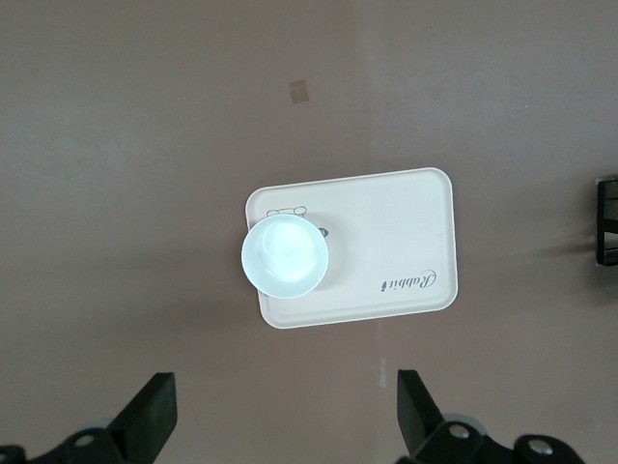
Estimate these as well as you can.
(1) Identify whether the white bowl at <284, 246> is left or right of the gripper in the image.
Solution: Pretty sure it's left.
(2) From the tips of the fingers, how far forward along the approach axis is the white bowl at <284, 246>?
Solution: I'd say 0.392 meters.
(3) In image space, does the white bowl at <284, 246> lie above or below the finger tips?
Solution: In the image, the white bowl at <284, 246> is above the finger tips.
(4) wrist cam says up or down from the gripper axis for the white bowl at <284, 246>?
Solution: Direction: up.
